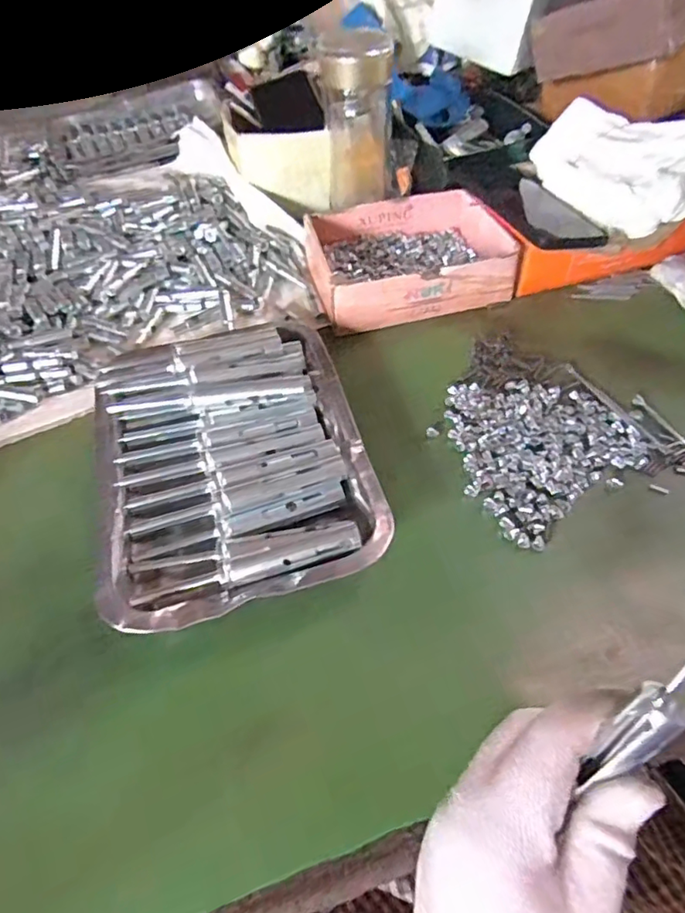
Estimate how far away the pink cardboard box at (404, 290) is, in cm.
53.6
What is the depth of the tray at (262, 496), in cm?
40.3
